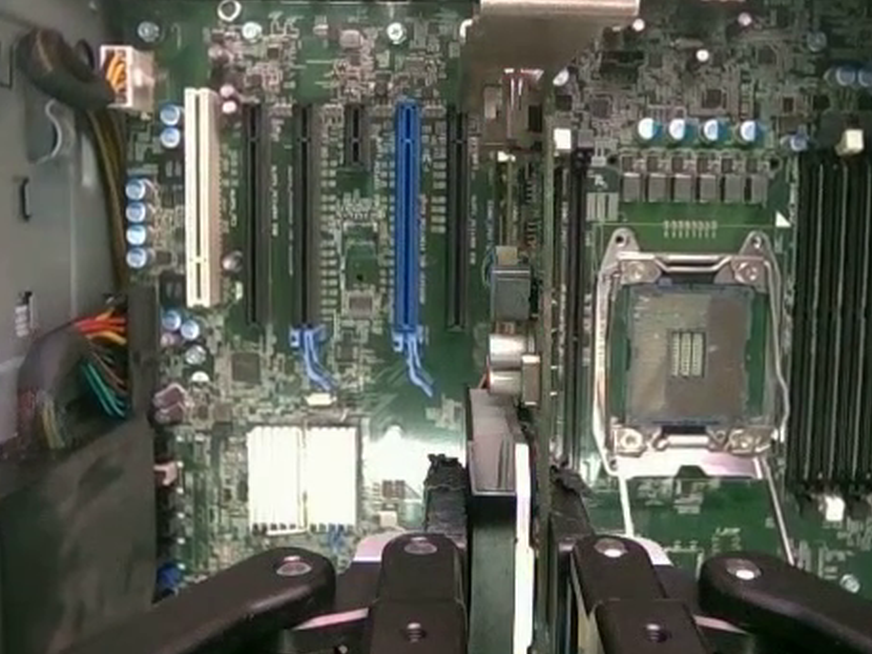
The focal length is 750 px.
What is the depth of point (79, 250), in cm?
28.3
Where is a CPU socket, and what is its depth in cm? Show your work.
Pixel: (685, 361)
Edges: (686, 466), (690, 255)
Span in pixels = sqrt((690 - 686)^2 + (466 - 255)^2) = 211 px
Real span: about 8.6 cm
Distance from the camera = focal length * real span / span in pixels = 750 * 8.6 / 211 = 30.6 cm
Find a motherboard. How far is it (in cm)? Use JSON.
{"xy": [325, 204], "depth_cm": 30.7}
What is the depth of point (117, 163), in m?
0.299
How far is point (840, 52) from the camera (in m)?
0.304
